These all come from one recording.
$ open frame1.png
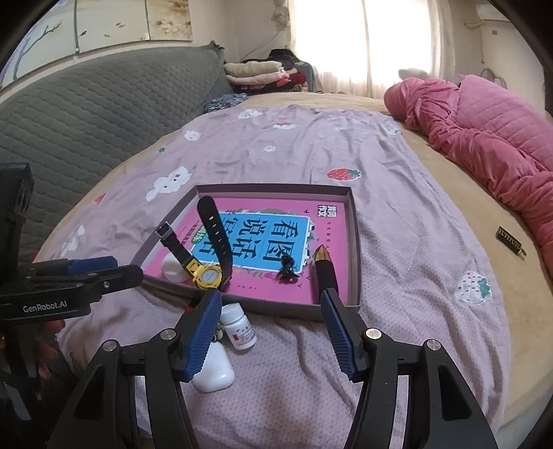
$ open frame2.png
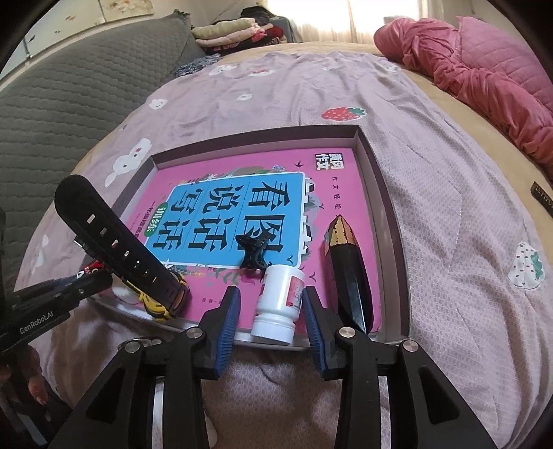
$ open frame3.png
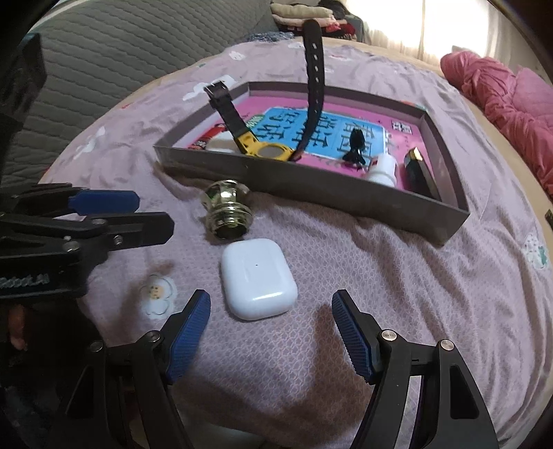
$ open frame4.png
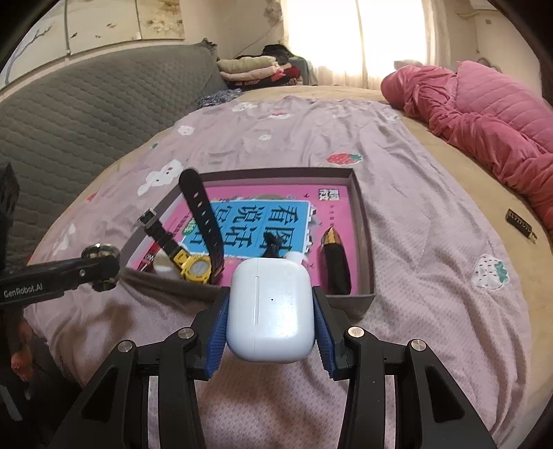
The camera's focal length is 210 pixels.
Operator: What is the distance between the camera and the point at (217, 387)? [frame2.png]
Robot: 12.3 cm
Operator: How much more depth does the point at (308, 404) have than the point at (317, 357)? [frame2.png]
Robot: 3.1 cm
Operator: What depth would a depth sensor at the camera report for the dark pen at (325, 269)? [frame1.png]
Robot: 23.1 cm
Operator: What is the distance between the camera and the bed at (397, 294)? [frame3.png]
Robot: 12.4 cm
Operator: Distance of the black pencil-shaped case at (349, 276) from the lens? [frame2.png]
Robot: 12.1 cm
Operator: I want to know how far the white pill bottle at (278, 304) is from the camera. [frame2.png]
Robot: 11.6 cm
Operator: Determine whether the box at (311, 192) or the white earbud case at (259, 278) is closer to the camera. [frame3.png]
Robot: the white earbud case
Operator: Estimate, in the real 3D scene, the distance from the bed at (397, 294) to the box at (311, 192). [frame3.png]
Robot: 9.8 cm
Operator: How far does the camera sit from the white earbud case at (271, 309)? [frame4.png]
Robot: 9.3 cm
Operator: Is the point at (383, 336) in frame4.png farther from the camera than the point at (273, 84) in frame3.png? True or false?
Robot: false
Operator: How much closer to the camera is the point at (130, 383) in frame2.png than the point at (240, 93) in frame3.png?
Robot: 24.7 cm
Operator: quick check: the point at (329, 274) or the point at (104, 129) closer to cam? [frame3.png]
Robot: the point at (329, 274)
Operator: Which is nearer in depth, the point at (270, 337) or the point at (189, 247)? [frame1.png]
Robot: the point at (270, 337)
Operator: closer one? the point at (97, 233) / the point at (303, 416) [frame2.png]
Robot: the point at (97, 233)
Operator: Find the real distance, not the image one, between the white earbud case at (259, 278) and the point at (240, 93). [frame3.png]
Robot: 31.3 cm
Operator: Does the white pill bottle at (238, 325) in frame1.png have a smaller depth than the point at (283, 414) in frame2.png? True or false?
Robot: false
